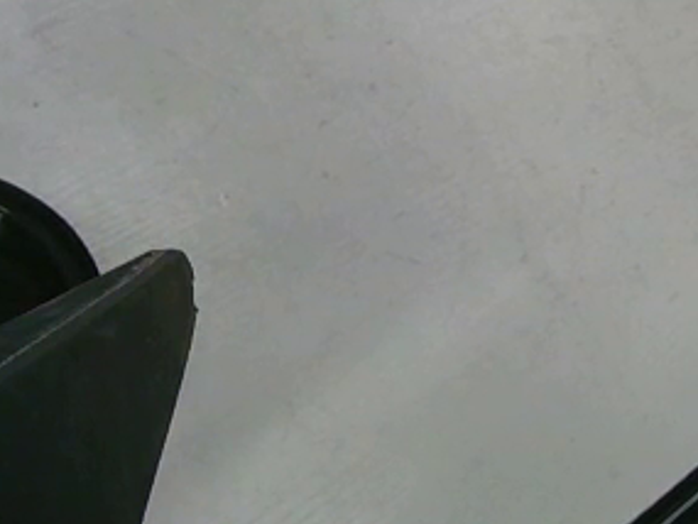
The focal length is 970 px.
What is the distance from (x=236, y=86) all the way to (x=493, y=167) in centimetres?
10.3

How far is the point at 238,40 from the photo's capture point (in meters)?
0.36

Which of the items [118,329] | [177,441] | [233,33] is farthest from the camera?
[233,33]

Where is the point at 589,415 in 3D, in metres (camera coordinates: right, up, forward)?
(0.093, -0.059, 0.371)

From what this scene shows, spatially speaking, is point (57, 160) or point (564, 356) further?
point (564, 356)

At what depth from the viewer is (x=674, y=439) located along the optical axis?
14.86 inches

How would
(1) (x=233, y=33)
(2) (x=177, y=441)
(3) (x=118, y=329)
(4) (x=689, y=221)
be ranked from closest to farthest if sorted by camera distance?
(3) (x=118, y=329) < (2) (x=177, y=441) < (1) (x=233, y=33) < (4) (x=689, y=221)

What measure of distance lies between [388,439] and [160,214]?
0.371ft

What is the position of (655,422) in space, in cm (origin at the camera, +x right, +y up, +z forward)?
(12.1, -6.4, 37.7)

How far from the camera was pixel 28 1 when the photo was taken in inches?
13.67

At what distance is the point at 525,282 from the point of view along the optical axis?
0.37 metres

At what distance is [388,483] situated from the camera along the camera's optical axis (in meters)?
0.35

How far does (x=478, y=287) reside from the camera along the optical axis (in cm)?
36.8

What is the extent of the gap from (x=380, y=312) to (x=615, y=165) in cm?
11.7

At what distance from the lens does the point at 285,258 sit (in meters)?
0.35

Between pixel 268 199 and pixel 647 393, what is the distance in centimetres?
16.7

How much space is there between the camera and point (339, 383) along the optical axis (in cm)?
35.2

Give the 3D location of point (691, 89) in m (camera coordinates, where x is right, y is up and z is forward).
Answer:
(0.149, 0.075, 0.401)

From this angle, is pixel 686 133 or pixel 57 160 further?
pixel 686 133

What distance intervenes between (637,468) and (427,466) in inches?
3.38

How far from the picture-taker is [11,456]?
0.10m

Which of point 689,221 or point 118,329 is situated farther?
point 689,221

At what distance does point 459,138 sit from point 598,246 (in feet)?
0.23
